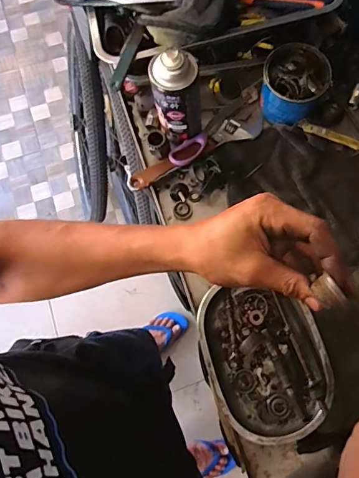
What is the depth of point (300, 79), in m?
0.610
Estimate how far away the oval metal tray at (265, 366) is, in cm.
56.4
